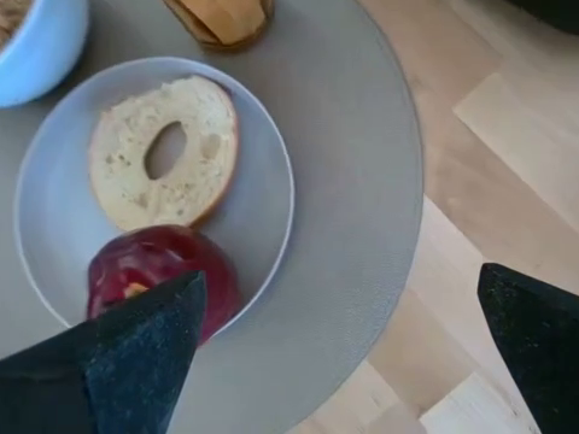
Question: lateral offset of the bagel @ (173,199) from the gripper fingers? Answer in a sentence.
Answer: Relative to the jaws, the side-to-side position of the bagel @ (173,199) is 3.7 in left.

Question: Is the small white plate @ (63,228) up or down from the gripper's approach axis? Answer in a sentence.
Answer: To aim directly at the small white plate @ (63,228), the end effector must shift, in its own frame, down.

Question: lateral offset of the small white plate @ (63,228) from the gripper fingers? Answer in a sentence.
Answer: Relative to the jaws, the side-to-side position of the small white plate @ (63,228) is 7.2 in left.

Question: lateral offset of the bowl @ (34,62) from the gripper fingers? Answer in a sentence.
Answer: Relative to the jaws, the side-to-side position of the bowl @ (34,62) is 6.8 in left.

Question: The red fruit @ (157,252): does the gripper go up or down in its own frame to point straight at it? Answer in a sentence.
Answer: In the tool frame, pointing straight at the red fruit @ (157,252) requires the gripper to move down.

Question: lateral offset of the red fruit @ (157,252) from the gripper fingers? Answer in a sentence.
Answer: Relative to the jaws, the side-to-side position of the red fruit @ (157,252) is 3.2 in left.

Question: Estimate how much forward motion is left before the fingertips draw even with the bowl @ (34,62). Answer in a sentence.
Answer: Moving straight along its axis, the tool tip reaches the level of the bowl @ (34,62) after 6.0 in.

